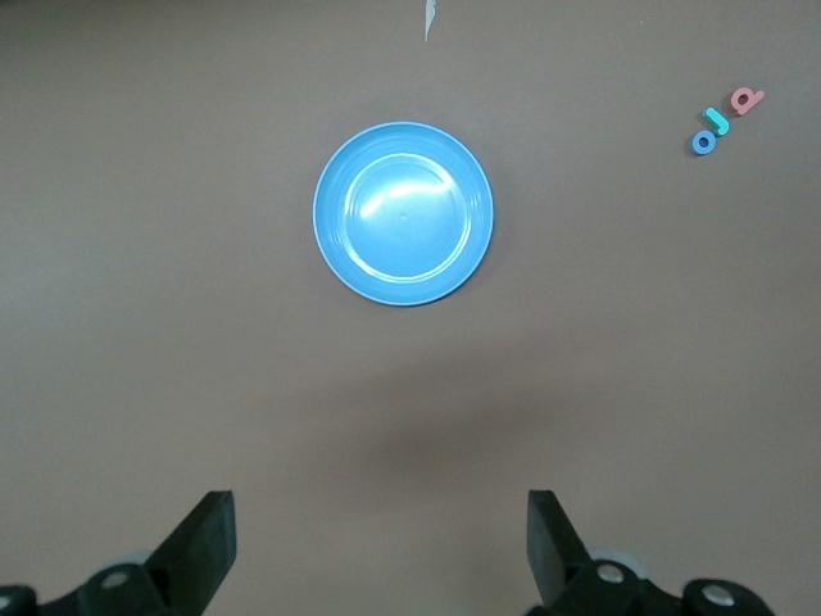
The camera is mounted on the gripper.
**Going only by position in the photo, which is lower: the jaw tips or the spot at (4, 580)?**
In the photo, the spot at (4, 580) appears lower than the jaw tips.

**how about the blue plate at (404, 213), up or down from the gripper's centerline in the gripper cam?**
Should be up.

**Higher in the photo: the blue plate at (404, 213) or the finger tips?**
The blue plate at (404, 213) is higher in the photo.

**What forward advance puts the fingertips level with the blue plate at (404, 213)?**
It's 0.408m.

